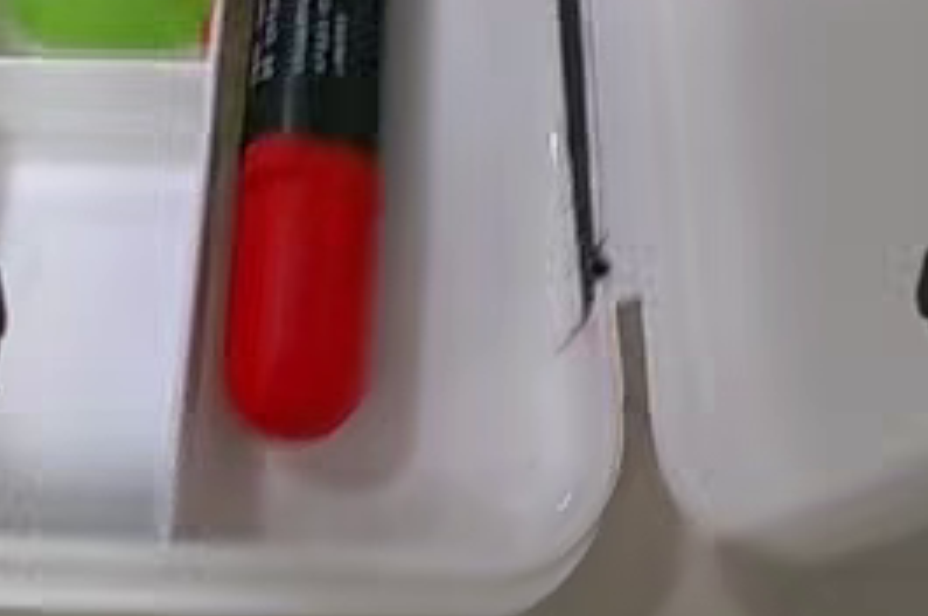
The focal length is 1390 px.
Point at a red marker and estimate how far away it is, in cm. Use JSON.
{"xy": [302, 243], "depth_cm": 16.3}
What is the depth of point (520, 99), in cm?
18.6
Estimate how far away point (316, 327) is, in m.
0.160
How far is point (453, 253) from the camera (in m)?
0.177
